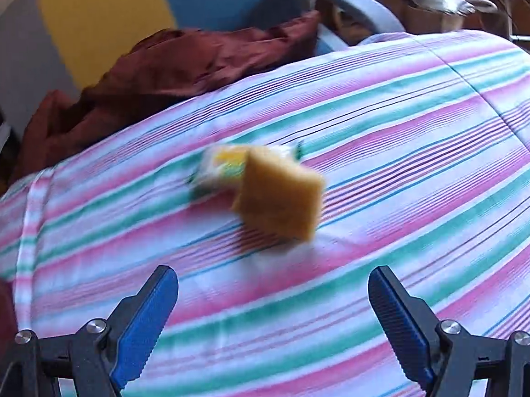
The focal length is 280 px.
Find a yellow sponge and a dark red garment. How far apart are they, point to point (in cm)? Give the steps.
Yellow sponge: at (279, 197), depth ~ 21.3 cm
Dark red garment: at (172, 67), depth ~ 42.6 cm
Gap across the image ~ 27.6 cm
Depth gap = 42.6 - 21.3 = 21.3 cm
Straight-line distance = sqrt(gap across the image**2 + depth gap**2) = sqrt(27.6**2 + 21.3**2) = 34.9 cm
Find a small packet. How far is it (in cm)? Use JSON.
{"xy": [221, 168], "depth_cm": 26.8}
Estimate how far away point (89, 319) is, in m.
0.23
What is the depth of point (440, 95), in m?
0.29
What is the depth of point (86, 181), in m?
0.33
